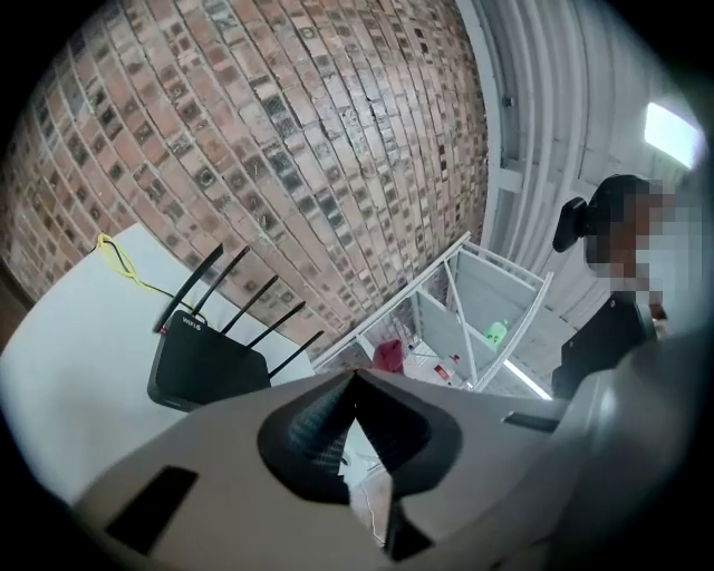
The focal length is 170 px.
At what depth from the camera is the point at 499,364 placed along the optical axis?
53.7 centimetres

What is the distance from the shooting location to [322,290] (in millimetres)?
696

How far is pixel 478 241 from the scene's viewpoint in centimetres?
134.6

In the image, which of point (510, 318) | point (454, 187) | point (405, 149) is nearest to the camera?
point (405, 149)

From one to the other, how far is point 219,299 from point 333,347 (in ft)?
1.977

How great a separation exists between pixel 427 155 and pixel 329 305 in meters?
0.811

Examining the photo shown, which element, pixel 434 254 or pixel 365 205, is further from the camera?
pixel 434 254

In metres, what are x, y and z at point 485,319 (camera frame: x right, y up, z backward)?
(1.105, -0.318, -1.214)

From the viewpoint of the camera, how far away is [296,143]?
1.224ft

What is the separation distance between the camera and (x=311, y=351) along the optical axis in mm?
868

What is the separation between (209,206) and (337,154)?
39.9 centimetres

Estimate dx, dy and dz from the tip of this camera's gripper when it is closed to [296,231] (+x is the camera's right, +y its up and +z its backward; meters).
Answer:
(-0.200, 0.217, -0.402)

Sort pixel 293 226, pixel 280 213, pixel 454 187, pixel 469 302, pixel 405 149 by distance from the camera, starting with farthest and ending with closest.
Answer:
1. pixel 469 302
2. pixel 454 187
3. pixel 405 149
4. pixel 293 226
5. pixel 280 213

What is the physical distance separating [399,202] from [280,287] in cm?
59.1

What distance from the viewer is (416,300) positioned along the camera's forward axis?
1073 mm

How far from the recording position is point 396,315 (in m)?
1.153

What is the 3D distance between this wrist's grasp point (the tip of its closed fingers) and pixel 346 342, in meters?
0.815

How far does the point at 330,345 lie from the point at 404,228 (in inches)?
29.20

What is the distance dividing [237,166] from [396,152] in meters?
0.538

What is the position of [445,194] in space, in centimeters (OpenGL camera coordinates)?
(48.7, 47.8, -79.4)

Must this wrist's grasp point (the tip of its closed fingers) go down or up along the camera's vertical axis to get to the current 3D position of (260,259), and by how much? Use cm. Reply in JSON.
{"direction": "up", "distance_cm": 12.7}

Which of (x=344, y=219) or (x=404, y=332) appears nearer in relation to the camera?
(x=344, y=219)

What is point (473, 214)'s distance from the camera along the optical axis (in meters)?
1.063

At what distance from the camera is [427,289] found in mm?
1222

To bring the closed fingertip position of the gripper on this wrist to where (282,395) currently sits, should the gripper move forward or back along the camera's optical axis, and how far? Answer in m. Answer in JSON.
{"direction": "back", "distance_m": 0.043}

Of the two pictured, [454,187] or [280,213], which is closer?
[280,213]

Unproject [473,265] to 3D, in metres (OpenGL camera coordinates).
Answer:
(0.806, 0.113, -1.019)
